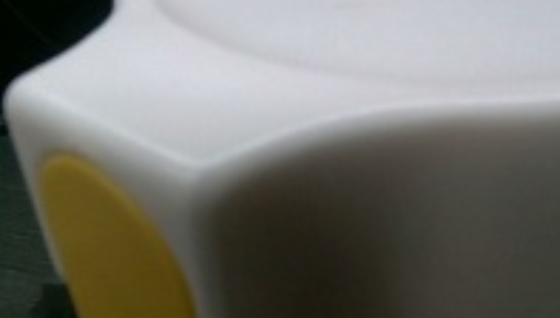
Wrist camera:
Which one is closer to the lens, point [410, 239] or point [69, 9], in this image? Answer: Point [410, 239].
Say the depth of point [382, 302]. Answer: Approx. 0.056 metres.
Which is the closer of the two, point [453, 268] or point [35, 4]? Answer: Point [453, 268].
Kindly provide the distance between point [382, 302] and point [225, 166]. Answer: Approx. 0.020 metres.
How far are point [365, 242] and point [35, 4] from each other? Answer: Approx. 1.661 metres.
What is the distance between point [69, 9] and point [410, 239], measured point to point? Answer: Approx. 1.639 metres.
